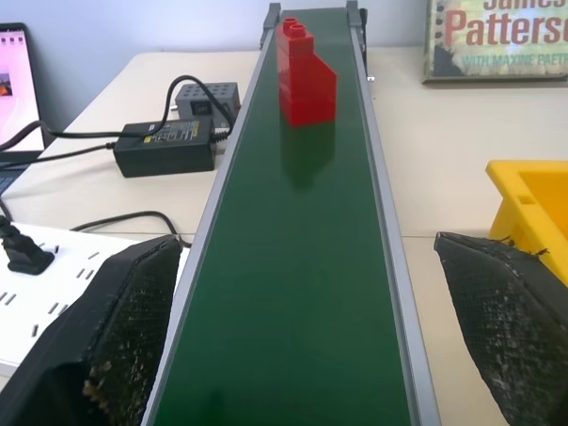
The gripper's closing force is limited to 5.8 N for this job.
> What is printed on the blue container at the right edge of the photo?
The container there is yellow, not blue, and no printing is visible on it.
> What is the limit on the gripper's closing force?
5.8 N
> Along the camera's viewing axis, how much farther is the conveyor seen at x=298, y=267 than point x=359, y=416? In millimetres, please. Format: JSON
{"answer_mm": 48}
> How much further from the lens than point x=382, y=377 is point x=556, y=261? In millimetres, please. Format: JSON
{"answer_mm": 24}
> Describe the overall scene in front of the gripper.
A dark green belt with grey side rails runs away from the camera across a pale tabletop, with a red toy brick piece near its far end. To the left are black electrical boxes, cables and a white slotted panel, while a book and part of a yellow container are on the right. Two dark gripper fingers reach in from the lower edges.
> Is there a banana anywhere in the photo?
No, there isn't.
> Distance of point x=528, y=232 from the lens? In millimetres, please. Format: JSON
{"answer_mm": 167}
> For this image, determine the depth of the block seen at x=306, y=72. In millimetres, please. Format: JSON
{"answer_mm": 239}
